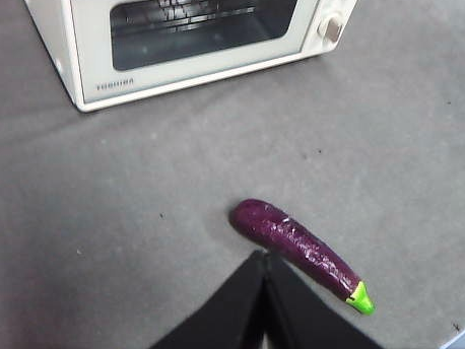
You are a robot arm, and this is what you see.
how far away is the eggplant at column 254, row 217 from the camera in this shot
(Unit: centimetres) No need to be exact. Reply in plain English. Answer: The eggplant at column 254, row 217 lies at roughly 47 centimetres from the camera.
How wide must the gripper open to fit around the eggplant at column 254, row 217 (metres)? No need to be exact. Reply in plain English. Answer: The eggplant at column 254, row 217 has a width of 0.03 metres.
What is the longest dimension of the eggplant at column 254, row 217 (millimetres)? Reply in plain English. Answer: Measured end to end, the eggplant at column 254, row 217 is approximately 154 millimetres.
